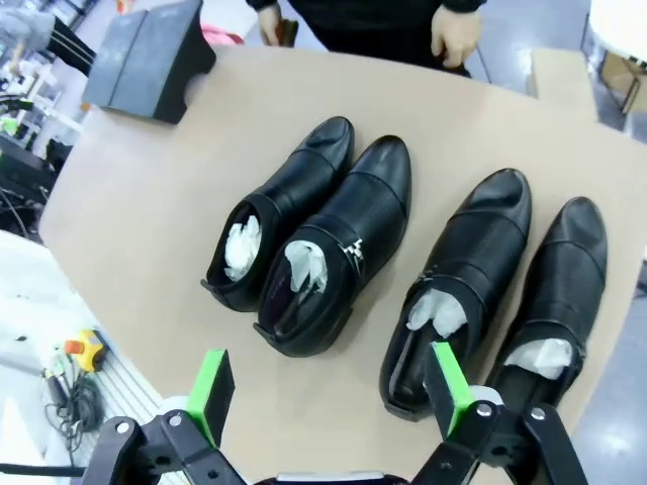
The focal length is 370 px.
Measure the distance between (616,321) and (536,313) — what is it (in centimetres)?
13.6

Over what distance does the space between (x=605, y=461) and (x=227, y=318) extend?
51.39 inches

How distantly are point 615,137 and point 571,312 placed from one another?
0.837ft

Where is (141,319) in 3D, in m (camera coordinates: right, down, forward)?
(-0.298, 0.114, 0.543)

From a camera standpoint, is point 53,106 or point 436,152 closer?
point 436,152

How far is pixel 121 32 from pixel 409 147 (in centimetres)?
76.8

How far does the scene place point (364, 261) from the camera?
0.353 meters

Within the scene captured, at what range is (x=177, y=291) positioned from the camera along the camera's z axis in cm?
52.3

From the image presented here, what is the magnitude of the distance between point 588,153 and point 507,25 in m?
1.426

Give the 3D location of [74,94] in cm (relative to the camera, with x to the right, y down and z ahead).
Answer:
(-248.2, -154.9, 282.7)

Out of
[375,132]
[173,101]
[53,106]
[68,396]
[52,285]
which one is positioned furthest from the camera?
[53,106]

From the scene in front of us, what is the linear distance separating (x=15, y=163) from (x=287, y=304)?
2924mm

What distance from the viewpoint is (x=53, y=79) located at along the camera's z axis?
9.642ft

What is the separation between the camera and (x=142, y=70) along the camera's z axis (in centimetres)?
62.0

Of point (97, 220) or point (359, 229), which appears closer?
point (359, 229)

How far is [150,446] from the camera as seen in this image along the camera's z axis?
0.082 meters

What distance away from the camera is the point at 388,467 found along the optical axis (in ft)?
1.133

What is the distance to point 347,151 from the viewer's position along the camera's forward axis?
438 mm

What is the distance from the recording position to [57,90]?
9.898 ft

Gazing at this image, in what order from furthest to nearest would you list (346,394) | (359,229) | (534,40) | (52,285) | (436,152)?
(52,285) → (534,40) → (436,152) → (346,394) → (359,229)

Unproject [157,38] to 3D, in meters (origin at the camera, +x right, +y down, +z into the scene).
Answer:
(-0.335, -0.425, 0.601)

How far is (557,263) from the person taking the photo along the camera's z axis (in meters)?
0.290

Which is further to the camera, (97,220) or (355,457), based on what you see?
(97,220)
